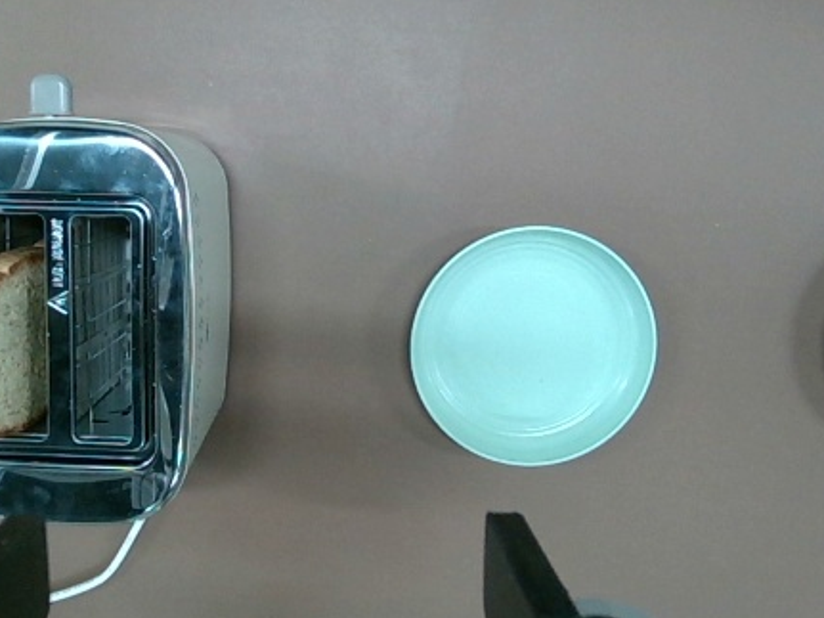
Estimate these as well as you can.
If a hand at the photo's centre retreats from the toaster, does it go left or right?
right
Judged from the camera's view, is the sentence 'the toaster is not on the gripper's left' true or false?
false
